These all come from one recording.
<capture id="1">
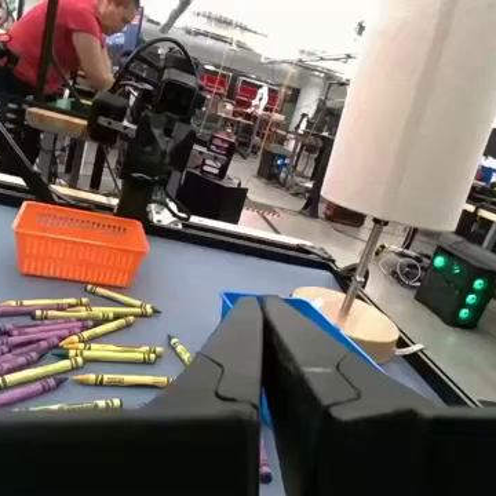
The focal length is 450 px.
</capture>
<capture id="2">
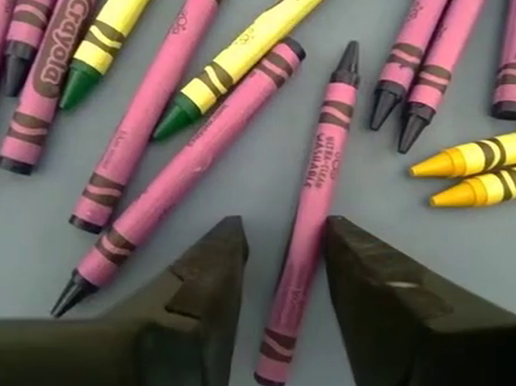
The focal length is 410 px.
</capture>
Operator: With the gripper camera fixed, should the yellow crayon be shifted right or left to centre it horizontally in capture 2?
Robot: left
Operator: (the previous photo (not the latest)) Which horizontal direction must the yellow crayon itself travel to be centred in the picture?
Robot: right
